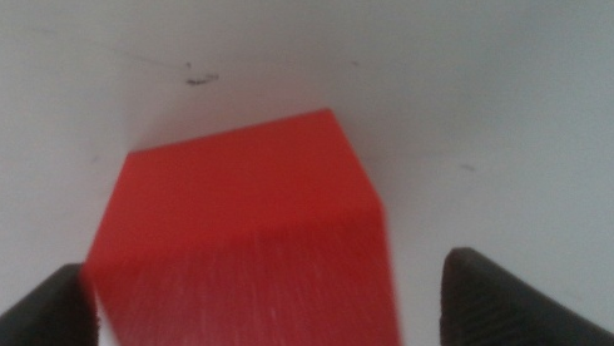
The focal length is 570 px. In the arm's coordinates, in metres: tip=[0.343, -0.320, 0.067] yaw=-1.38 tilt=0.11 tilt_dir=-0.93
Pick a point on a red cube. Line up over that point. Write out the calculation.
Red cube: pixel (256, 245)
Going straight down, the gripper lands at: (279, 294)
Gap right in the image ~ -0.006 m
Gap up in the image ~ 0.022 m
Image right, in the arm's axes = (cos(yaw), sin(yaw)) = (cos(-1.38), sin(-1.38)) = (0.190, -0.982)
Image up, in the arm's axes = (-sin(yaw), cos(yaw)) = (0.982, 0.190)
Move = gap right * image right + gap up * image up = -0.006 * (0.190, -0.982) + 0.022 * (0.982, 0.190) = (0.020, 0.010) m
New position = tip + move = (0.343, -0.320) + (0.020, 0.010) = (0.363, -0.310) m
Length of the move = sqrt(0.020**2 + 0.010**2) = 0.022 m
Lined up already (within 0.02 m)? 0.022 >= 0.02, so no
